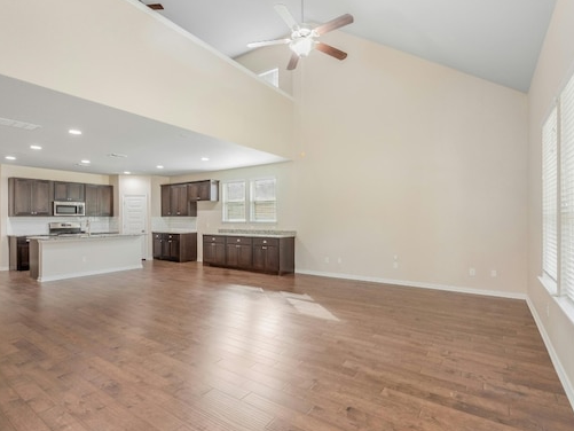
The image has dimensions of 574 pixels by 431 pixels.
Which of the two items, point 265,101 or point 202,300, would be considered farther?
point 265,101

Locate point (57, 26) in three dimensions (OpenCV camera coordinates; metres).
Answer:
(-2.31, -1.90, 3.18)

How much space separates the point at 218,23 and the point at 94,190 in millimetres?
5820

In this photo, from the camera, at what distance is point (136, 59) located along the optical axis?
12.6 ft

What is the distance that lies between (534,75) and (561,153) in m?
2.18

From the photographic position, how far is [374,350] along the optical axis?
2.91m

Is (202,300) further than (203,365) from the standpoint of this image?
Yes

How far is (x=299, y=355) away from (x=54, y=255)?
6.05 metres

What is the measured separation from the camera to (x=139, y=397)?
2.17 meters

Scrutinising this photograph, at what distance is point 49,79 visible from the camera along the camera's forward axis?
3151mm

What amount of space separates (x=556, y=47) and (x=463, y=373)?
292cm

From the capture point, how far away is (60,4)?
318 cm

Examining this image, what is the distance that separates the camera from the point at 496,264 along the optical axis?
15.9 ft

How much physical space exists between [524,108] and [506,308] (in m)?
3.02

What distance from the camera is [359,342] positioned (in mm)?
3098

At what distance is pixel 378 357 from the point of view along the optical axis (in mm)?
2762

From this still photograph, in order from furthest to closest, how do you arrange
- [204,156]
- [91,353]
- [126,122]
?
[204,156] > [126,122] > [91,353]

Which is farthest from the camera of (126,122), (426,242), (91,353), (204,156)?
(204,156)

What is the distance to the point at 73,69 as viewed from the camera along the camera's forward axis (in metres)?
3.32

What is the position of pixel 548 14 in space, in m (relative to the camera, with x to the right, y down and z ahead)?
(2.46, -1.89, 2.89)

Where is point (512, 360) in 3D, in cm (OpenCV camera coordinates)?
(202, 130, 268)

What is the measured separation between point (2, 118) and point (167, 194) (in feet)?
18.1

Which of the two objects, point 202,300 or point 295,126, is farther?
point 295,126
